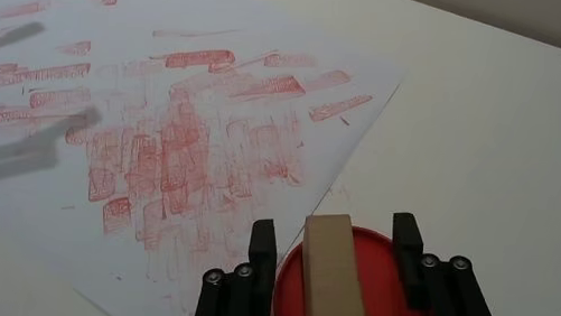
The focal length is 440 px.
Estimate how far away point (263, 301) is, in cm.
13.8
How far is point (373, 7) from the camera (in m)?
0.335
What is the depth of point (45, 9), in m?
0.295
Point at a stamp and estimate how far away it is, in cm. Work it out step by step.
Pixel: (329, 271)
Endpoints: (304, 271), (357, 267)
Apparent size = √((357 - 304)² + (271 - 267)²) = 53 px
Real size ≈ 1.7 cm
Distance = focal length · real size / apparent size = 440 · 1.7 / 53 = 14.1 cm
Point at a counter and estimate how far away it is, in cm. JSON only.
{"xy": [547, 164], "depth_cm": 26.3}
